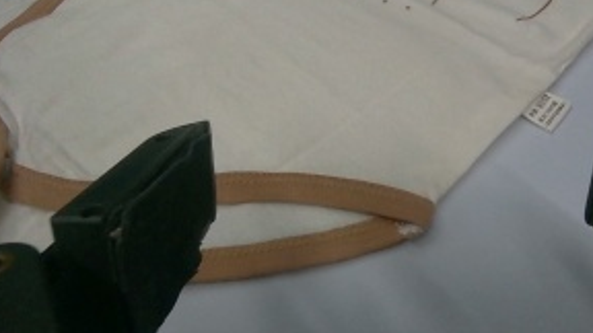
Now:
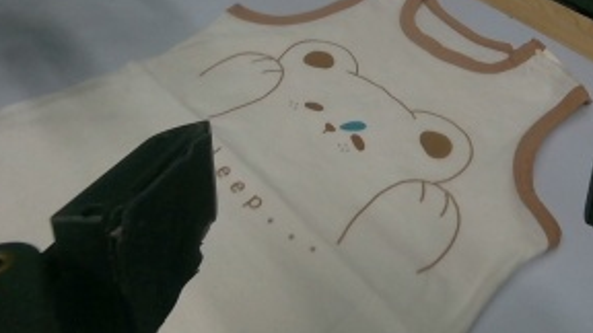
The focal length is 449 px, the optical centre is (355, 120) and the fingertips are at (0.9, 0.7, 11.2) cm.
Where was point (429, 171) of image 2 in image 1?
out of view
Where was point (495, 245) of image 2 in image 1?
out of view
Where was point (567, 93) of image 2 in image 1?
out of view
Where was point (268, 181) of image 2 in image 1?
out of view
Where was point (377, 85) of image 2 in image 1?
out of view
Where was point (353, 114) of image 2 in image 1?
out of view
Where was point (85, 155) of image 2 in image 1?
out of view
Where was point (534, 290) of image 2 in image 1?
out of view
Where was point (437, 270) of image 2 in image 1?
[537, 19]
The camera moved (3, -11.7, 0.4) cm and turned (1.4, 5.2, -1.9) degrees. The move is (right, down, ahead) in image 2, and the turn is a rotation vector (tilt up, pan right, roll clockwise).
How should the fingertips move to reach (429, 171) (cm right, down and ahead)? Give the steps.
Match in image 1: out of view, so can't triangulate
Estimated depth ≈ 26.8 cm
Right of the camera = (x − centre x) × depth ÷ focal length = (429 − 355) × 26.8 ÷ 449 = 4.4 cm
Down from the camera = (y − centre y) × depth ÷ focal length = (171 − 120) × 26.8 ÷ 449 = 3.0 cm
From the fingertips = (right, down, depth) − fingertips = (4.4, 3.0, 26.8) − (0.9, 0.7, 11.2) = (3.5, 2.3, 15.6) cm
Between the fingers? no
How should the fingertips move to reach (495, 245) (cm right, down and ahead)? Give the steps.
Match in image 1: out of view, so can't triangulate
Estimated depth ≈ 23.6 cm
Right of the camera = (x − centre x) × depth ÷ focal length = (495 − 355) × 23.6 ÷ 449 = 7.4 cm
Down from the camera = (y − centre y) × depth ÷ focal length = (245 − 120) × 23.6 ÷ 449 = 6.6 cm
From the fingertips = (right, down, depth) − fingertips = (7.4, 6.6, 23.6) − (0.9, 0.7, 11.2) = (6.5, 5.9, 12.4) cm
Between the fingers? no
